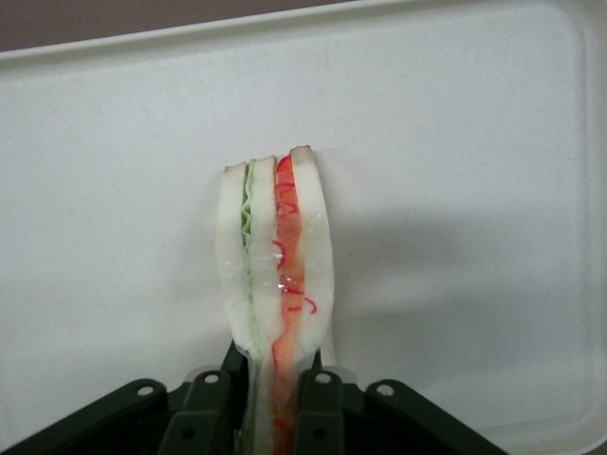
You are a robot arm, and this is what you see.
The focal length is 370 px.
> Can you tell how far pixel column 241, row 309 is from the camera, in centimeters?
It's roughly 13.6 centimeters from the lens.
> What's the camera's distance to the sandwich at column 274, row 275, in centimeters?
14.0 centimeters from the camera.
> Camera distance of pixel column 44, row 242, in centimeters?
Roughly 20.2 centimeters.
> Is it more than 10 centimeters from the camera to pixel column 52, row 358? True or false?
True
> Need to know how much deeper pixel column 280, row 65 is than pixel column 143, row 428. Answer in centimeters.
I'd say 8.8 centimeters.
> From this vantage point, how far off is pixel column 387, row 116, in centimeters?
I'd estimate 19.5 centimeters.
